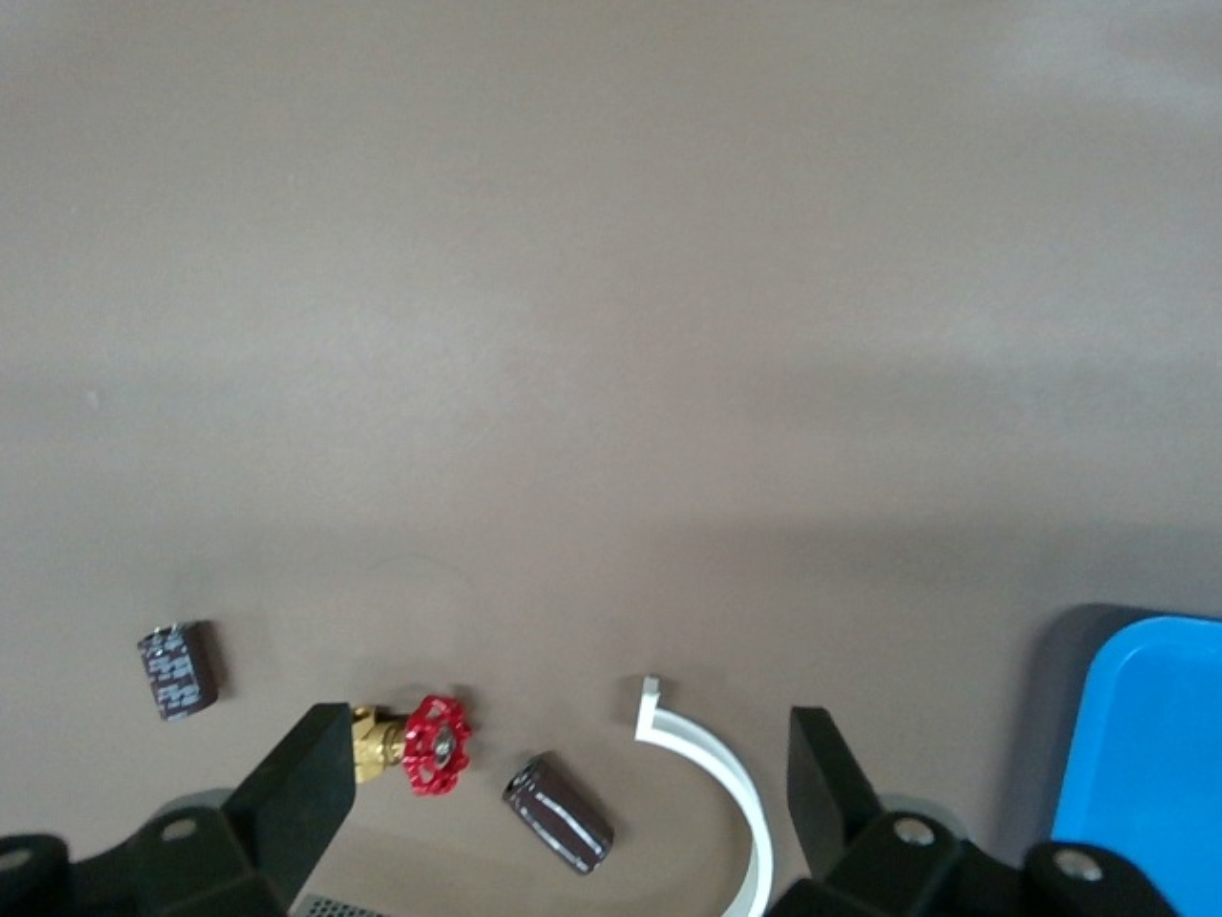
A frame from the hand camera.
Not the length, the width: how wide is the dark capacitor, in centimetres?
3.1 centimeters.

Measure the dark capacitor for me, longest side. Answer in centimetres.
6.5 centimeters.

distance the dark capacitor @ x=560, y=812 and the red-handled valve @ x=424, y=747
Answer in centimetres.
8.5 centimeters.

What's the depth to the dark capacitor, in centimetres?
40.3 centimeters.

